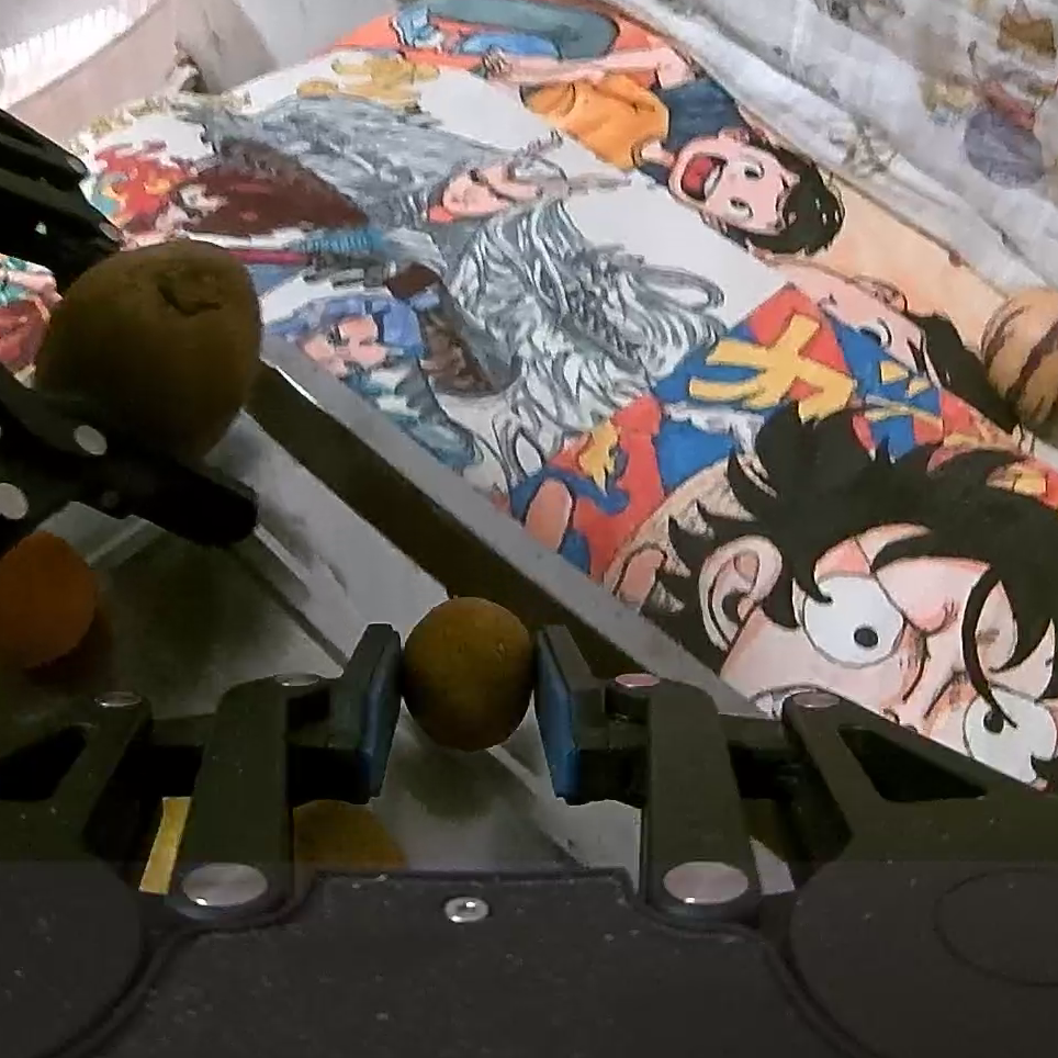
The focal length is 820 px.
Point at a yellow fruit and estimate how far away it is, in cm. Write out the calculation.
Position in the image: (466, 656)
Edges: (468, 598), (468, 749)
Size in the image = 749 - 598 = 151 px
Real size ~ 2.7 cm
Distance = focal length * real size / size in the image = 820 * 2.7 / 151 = 14.7 cm
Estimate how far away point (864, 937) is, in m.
0.046
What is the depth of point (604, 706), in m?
0.104
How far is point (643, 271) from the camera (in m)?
0.290
